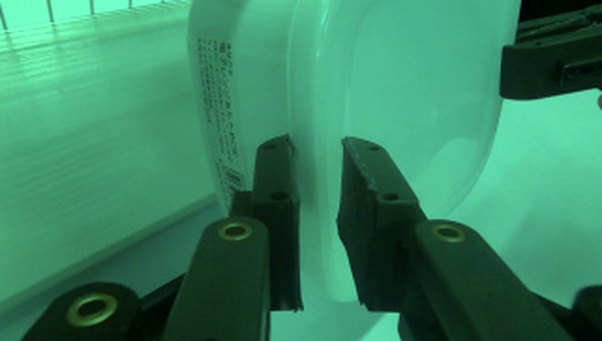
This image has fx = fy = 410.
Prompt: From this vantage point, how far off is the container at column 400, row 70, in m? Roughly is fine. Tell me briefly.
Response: It's about 0.15m away.

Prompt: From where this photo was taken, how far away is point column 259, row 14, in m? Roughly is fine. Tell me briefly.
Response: Depth: 0.12m.

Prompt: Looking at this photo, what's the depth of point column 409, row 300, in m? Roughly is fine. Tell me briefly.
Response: It's 0.08m away.

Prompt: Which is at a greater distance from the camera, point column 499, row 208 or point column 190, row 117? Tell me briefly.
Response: Farther: point column 499, row 208

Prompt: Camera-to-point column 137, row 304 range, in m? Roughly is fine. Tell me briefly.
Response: Roughly 0.06m.

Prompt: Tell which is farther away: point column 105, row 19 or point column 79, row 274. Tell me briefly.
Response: My answer is point column 105, row 19.

